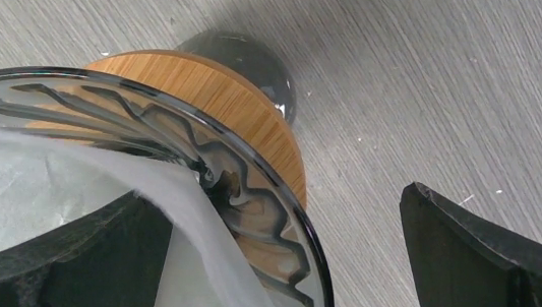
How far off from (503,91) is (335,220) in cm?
13.9

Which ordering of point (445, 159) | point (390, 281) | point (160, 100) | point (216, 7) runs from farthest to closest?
point (390, 281)
point (445, 159)
point (216, 7)
point (160, 100)

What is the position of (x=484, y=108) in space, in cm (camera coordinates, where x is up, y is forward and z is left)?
(2.9, 27.4, -13.7)

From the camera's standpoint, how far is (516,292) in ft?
0.238

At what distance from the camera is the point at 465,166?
28.8cm

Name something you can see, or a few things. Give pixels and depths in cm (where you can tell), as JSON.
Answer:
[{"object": "glass dripper", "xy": [276, 192]}, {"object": "wooden collar", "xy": [220, 96], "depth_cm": 13.8}]

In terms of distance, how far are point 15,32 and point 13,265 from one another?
251mm

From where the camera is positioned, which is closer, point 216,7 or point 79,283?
point 79,283

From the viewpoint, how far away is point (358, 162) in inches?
11.56

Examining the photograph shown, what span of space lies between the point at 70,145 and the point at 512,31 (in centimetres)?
25.6

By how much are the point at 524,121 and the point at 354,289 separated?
16.7cm

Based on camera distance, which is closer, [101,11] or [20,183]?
[20,183]

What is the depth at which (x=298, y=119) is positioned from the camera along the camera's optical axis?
0.287 metres

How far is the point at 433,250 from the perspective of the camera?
0.375 feet

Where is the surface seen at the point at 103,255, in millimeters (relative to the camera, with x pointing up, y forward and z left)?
(-22, 98, 36)

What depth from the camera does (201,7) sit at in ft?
0.875

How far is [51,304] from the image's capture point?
7.8 centimetres

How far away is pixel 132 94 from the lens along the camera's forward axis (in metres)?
0.085
